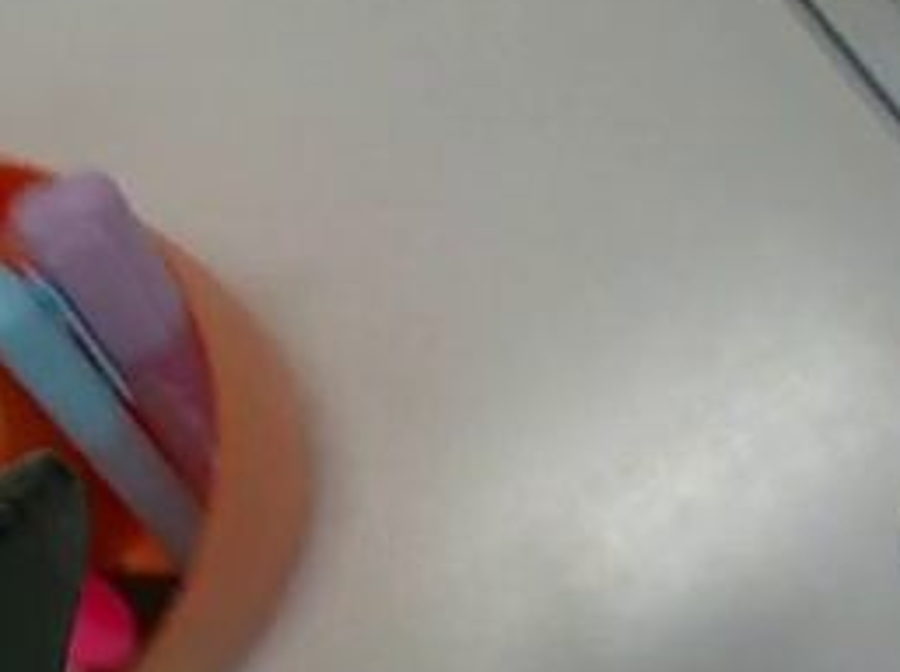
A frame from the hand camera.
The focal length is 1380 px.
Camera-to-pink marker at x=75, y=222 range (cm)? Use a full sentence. The pink marker at x=75, y=222 is at a depth of 29.1cm.
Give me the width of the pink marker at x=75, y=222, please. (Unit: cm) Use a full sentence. From the image, the width of the pink marker at x=75, y=222 is estimated at 2.1cm.
